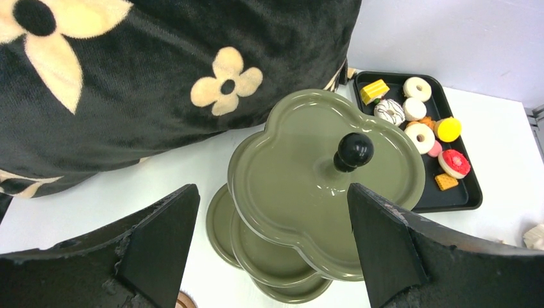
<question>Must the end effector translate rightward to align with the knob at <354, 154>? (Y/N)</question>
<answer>Y</answer>
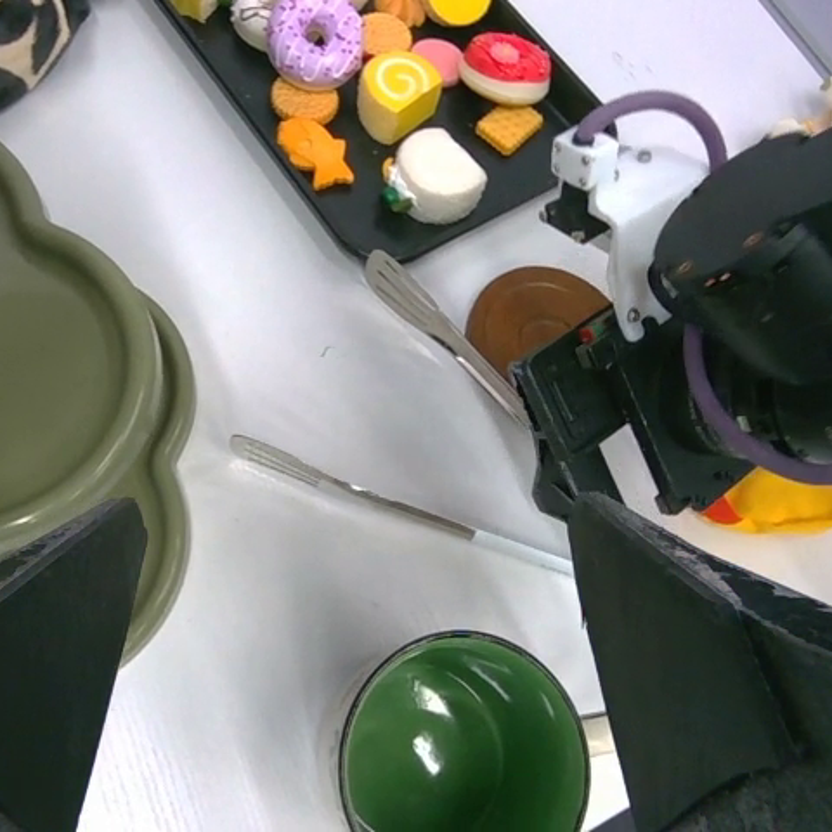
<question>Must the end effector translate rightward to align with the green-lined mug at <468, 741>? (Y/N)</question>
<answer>Y</answer>
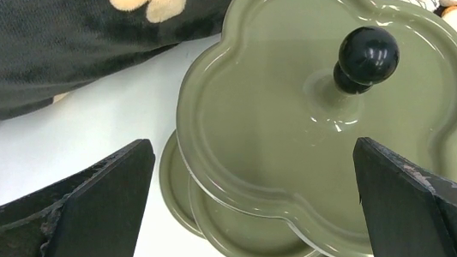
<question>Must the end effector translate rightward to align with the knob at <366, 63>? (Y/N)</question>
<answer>Y</answer>
